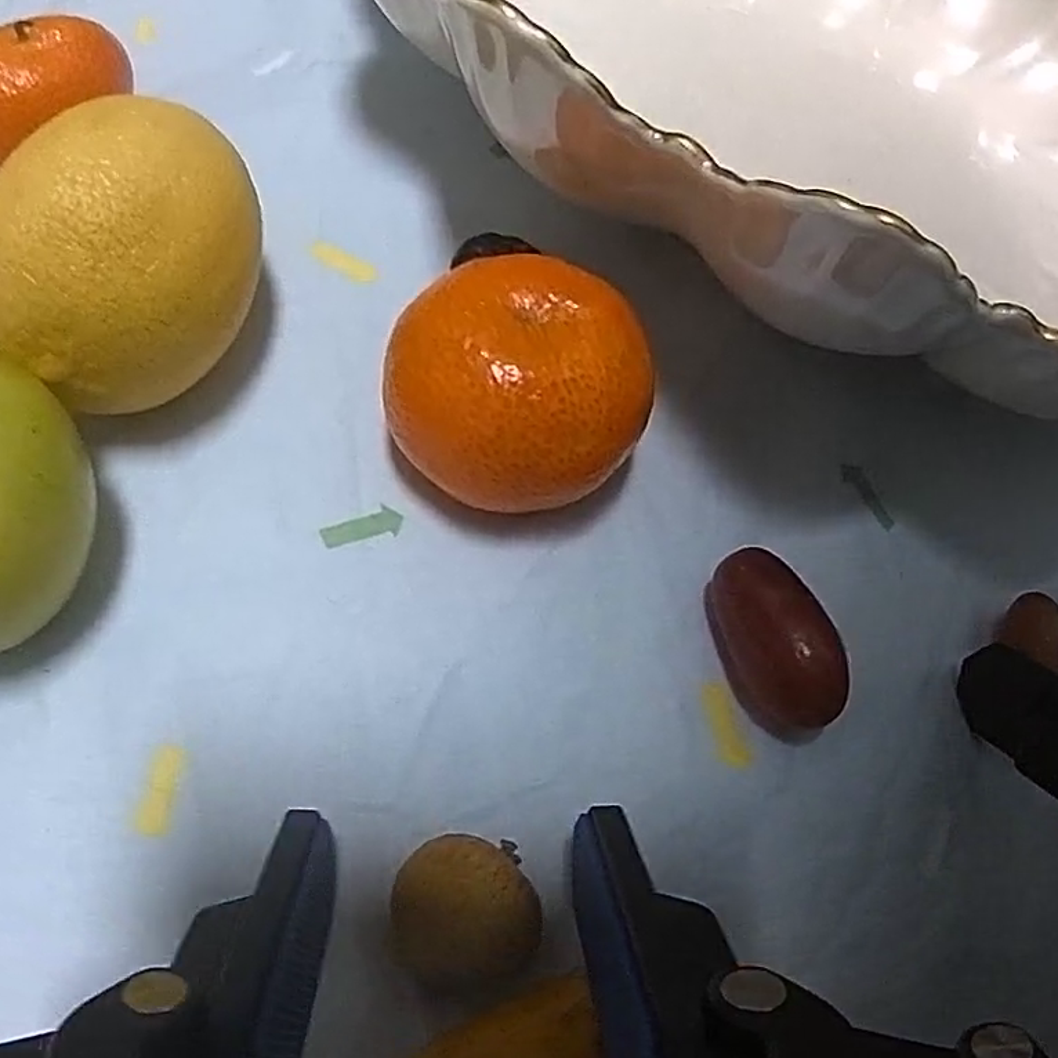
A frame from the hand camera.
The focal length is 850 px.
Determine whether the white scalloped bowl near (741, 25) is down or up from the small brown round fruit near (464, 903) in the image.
Up.
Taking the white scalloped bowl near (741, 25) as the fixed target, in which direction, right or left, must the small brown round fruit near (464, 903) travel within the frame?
Right.
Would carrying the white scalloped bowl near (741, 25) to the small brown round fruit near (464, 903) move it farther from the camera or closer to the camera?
Closer.
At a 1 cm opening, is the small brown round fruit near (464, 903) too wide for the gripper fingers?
Yes.
